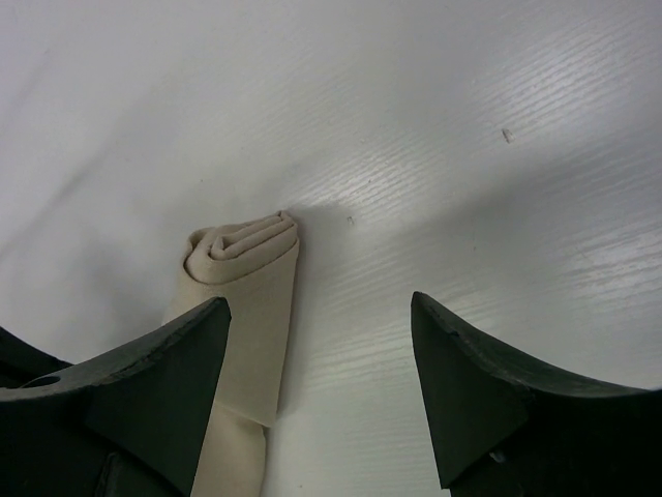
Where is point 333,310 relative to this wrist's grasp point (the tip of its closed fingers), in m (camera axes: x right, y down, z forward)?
(0.006, 0.017, 0.103)

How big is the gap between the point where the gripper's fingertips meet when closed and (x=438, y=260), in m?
0.10

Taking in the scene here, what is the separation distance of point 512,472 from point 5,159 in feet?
1.43

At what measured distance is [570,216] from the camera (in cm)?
19.0

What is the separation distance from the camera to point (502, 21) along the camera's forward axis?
0.18 meters

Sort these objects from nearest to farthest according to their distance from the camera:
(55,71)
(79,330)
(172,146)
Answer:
(172,146) < (55,71) < (79,330)

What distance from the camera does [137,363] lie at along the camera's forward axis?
0.278 feet

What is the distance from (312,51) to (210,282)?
13.6 cm

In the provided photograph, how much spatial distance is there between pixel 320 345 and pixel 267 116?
0.473 feet

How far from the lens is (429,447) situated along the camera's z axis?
24.7 cm

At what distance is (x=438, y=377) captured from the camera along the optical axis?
0.364 feet

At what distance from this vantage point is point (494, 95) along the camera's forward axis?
191 millimetres

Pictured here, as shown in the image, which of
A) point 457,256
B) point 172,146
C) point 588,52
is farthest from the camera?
point 172,146

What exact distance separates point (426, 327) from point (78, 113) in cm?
30.8

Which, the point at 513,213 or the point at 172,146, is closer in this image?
the point at 513,213

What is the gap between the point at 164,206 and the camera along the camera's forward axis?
0.947ft

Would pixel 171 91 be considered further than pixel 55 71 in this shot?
No

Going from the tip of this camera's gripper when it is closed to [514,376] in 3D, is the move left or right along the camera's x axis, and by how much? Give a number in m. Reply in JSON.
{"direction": "right", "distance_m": 0.039}

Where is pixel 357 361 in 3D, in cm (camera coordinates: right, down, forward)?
(1.5, 6.8, 25.3)

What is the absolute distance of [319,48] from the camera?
219mm

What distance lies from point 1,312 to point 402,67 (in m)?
0.45

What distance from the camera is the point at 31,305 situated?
383 mm

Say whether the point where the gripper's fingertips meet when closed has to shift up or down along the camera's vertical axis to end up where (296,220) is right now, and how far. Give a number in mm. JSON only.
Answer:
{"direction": "up", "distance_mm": 38}

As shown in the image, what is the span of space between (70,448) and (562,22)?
0.22m

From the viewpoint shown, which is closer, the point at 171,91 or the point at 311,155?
the point at 311,155

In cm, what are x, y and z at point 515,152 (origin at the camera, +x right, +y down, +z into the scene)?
(8.7, -4.7, 19.3)

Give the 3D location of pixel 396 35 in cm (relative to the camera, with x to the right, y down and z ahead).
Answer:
(3.2, -10.7, 20.2)
